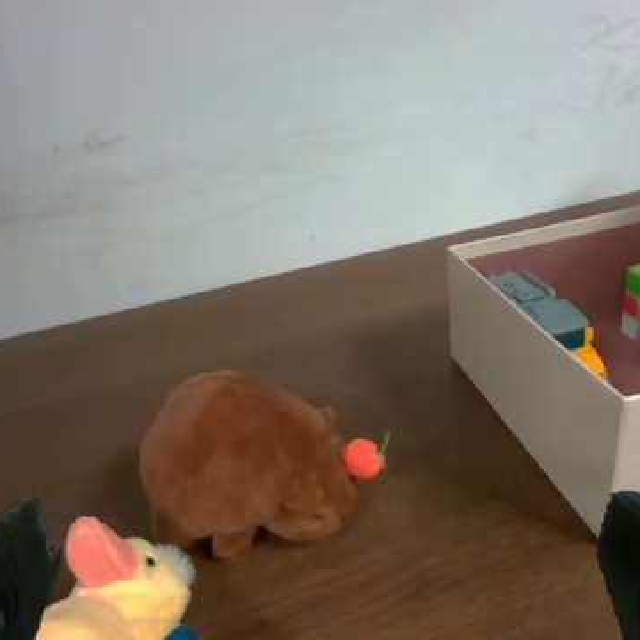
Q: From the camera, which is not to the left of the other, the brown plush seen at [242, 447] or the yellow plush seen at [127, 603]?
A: The brown plush
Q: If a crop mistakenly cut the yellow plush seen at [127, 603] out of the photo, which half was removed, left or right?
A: Left
